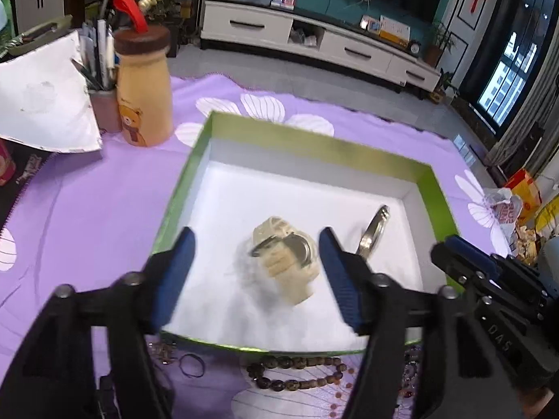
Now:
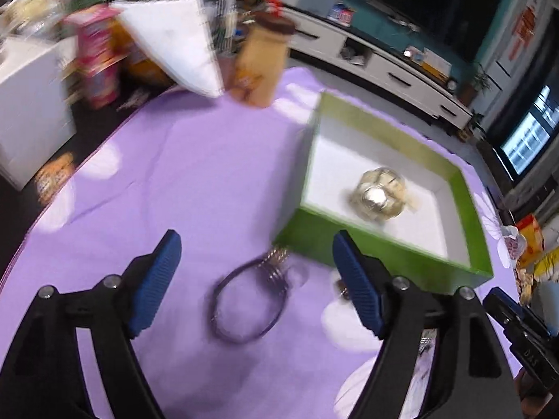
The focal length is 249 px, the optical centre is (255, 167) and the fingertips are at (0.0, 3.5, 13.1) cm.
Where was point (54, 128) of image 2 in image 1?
out of view
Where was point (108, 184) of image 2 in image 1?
[10, 275]
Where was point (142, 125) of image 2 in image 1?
[31, 202]
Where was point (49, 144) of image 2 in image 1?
out of view
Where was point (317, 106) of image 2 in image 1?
[203, 134]
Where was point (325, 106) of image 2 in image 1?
[215, 130]
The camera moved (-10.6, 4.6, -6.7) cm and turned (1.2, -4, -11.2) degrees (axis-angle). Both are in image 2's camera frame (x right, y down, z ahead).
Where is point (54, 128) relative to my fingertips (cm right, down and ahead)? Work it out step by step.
In image 1: out of view, so can't triangulate
Depth ≈ 20.4 cm
Right of the camera ≈ -22.0 cm
Down from the camera ≈ -4.3 cm
From the fingertips = (right, down, depth) - fingertips = (-22.0, -4.3, 20.4) - (0.0, 3.5, 13.1) = (-22.0, -7.8, 7.3) cm
Between the fingers? no
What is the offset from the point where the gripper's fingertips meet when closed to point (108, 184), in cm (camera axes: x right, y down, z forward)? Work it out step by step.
In image 1: (10, 275)
Lens distortion: too large to triangulate
Depth ≈ 21.6 cm
Right of the camera ≈ -14.7 cm
Down from the camera ≈ 1.7 cm
From the fingertips = (right, down, depth) - fingertips = (-14.7, 1.7, 21.6) - (0.0, 3.5, 13.1) = (-14.7, -1.8, 8.5) cm
Between the fingers? no
